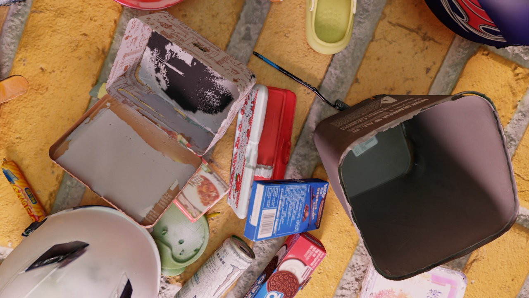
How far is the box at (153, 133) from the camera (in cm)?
54.1
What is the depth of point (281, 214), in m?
0.58
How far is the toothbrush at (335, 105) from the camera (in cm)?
61.7
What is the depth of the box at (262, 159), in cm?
58.4
